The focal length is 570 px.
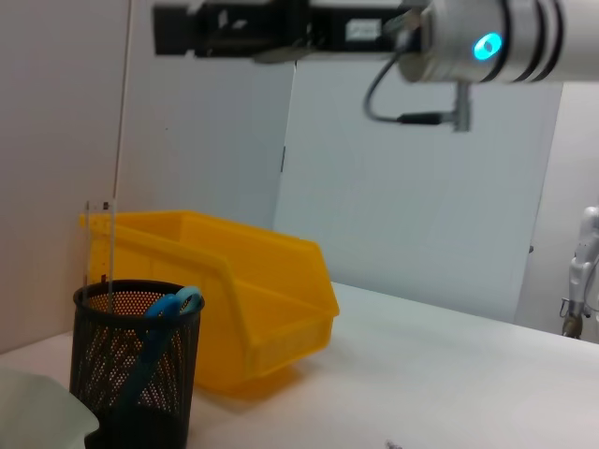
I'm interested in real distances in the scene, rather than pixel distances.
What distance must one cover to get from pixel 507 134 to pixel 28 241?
25.37 inches

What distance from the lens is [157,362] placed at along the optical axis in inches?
13.85

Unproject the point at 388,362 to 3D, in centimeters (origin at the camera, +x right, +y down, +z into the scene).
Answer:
(10.2, 14.5, 60.9)

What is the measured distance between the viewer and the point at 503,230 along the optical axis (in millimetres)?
840

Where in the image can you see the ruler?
[98,248]

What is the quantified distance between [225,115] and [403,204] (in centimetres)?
31.2

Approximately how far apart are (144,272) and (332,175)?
480 millimetres

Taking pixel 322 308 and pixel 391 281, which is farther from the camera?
pixel 391 281

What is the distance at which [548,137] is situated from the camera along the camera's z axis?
2.650 ft

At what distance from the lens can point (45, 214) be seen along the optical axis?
521 mm

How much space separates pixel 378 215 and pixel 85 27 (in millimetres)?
526

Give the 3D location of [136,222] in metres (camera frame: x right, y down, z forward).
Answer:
(-0.162, -0.005, 0.589)

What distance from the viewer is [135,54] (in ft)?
1.93

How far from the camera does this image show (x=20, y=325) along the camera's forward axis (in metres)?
0.52

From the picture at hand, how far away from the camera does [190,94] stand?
0.69 meters

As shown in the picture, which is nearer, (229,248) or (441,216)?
(229,248)

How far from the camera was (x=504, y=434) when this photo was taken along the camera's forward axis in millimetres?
483

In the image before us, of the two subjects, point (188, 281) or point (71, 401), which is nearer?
point (71, 401)
